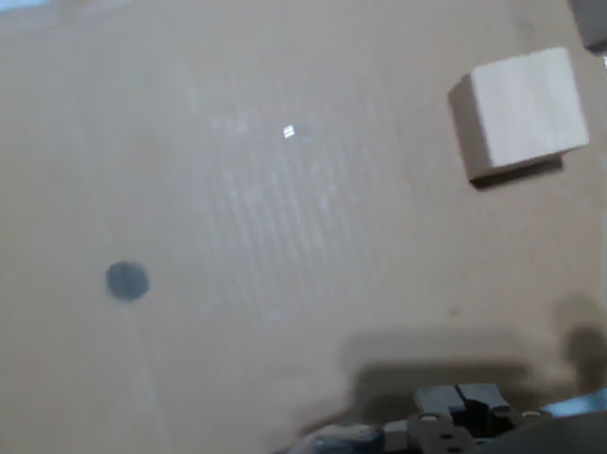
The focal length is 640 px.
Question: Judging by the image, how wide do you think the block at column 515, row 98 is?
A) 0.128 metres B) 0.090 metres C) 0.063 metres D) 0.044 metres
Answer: C

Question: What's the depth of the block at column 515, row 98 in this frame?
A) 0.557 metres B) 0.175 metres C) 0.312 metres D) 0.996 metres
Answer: C

